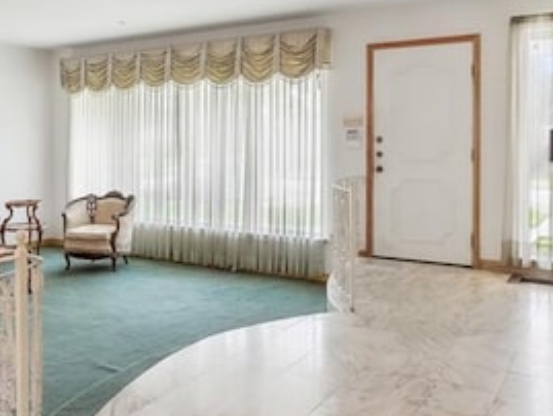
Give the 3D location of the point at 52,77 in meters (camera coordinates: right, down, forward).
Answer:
(-3.21, -1.86, 8.36)

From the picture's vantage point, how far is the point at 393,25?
20.4 ft

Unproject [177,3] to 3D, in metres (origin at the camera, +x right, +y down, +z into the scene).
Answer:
(-0.95, -1.96, 5.66)

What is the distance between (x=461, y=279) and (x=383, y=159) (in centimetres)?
138

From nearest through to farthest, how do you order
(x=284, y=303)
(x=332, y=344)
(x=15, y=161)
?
1. (x=332, y=344)
2. (x=284, y=303)
3. (x=15, y=161)

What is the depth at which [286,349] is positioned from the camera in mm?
4090

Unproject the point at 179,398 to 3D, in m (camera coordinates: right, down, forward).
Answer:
(-0.52, 0.98, 3.30)

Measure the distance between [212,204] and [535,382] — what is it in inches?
169

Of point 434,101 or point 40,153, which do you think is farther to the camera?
point 40,153

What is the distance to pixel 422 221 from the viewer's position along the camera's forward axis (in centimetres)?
629

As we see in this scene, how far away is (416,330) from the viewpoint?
438cm

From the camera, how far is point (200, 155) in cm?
726

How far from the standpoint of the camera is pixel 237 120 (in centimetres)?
697

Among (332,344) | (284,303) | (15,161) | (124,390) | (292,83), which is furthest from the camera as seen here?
(15,161)

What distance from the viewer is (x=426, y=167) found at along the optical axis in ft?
20.4

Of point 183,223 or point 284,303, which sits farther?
point 183,223

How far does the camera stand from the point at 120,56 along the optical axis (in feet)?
24.8

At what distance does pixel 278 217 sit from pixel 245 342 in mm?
2698

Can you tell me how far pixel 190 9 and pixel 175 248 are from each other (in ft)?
9.39

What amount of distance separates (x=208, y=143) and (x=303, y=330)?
10.8ft

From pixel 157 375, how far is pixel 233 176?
3.67 m

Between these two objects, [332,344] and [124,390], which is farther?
[332,344]

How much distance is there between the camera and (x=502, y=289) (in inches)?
214
